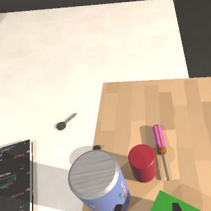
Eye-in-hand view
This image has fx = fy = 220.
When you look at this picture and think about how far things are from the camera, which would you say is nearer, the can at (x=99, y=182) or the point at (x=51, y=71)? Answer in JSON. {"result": "can at (x=99, y=182)"}
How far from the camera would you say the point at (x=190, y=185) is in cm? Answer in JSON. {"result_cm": 35.7}
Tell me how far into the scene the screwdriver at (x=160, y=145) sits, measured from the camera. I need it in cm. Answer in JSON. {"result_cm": 39.9}
